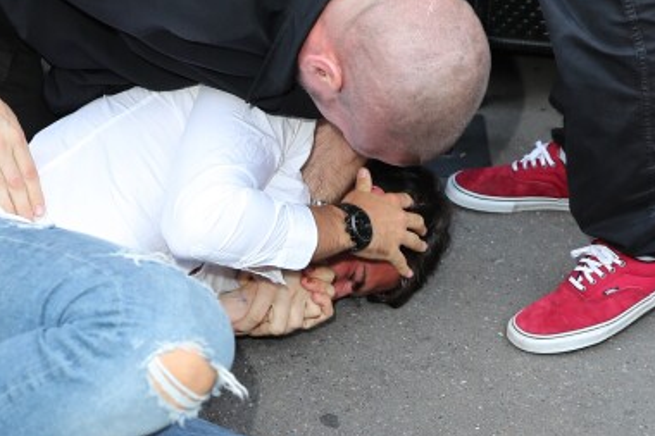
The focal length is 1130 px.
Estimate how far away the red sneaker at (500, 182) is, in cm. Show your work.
Edges: (447, 180), (567, 175)
True size across the view ≈ 28.4 cm
Apparent size = √((567 - 447)² + (180 - 175)²) = 120 px
Distance from the camera = focal length × true size / apparent size = 1130 × 28.4 / 120 = 267.4 cm
